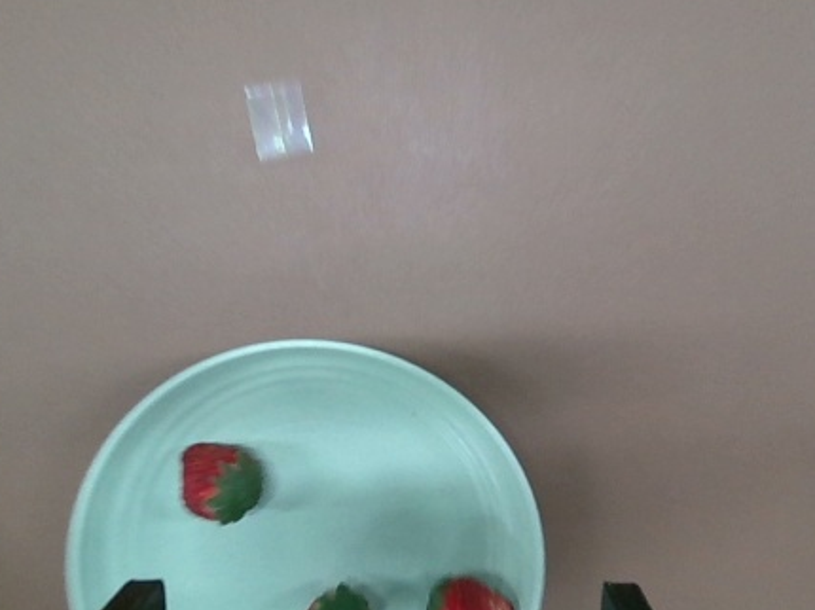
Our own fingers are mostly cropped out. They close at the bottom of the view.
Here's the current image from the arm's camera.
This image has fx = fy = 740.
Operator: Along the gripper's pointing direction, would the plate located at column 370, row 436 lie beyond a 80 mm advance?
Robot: Yep
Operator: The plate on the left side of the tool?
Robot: Yep
